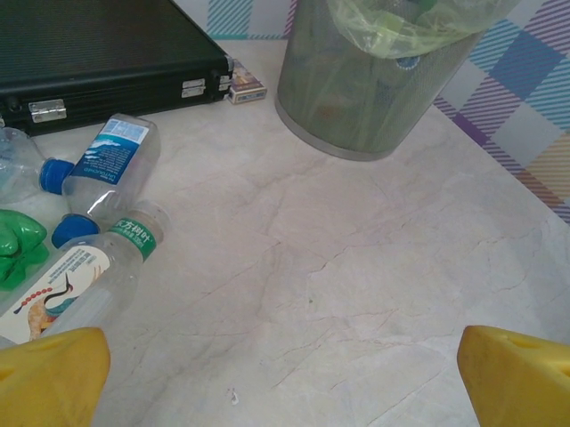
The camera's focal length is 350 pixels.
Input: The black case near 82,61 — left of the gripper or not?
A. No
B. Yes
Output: B
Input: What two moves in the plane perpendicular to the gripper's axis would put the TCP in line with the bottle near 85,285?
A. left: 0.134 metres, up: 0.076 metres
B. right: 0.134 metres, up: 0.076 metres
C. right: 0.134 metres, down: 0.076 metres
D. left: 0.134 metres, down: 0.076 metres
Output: D
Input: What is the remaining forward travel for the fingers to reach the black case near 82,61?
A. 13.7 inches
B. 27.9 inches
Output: A
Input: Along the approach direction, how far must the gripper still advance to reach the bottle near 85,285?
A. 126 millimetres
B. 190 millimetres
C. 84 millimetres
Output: A
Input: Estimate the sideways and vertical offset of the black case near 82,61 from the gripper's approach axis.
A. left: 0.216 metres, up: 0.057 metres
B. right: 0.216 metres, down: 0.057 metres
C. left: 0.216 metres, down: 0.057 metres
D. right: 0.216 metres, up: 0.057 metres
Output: A
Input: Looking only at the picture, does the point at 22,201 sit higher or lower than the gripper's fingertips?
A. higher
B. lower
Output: A
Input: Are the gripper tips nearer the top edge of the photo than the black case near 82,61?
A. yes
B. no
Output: B
